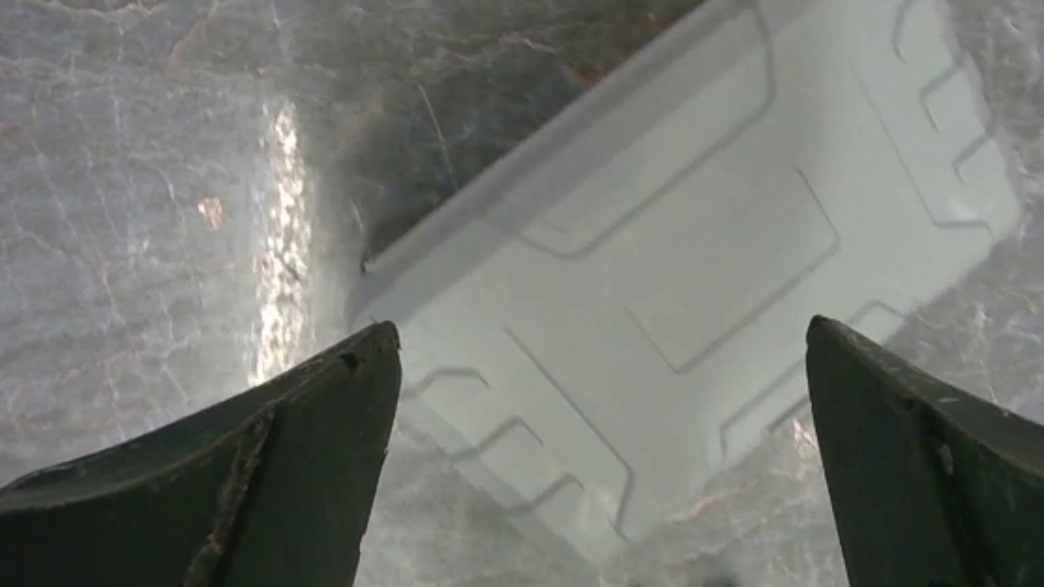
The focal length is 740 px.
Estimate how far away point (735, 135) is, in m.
0.203
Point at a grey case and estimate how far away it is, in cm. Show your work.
Pixel: (790, 160)
Edge pixels: (447, 449), (957, 44)
Span in pixels = √((957 − 447)² + (449 − 44)²) = 651 px
Physical span ≈ 18.8 cm
Depth = focal length × physical span ÷ span in pixels = 740 × 18.8 ÷ 651 = 21.4 cm
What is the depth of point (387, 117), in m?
0.224
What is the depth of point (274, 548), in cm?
9.3
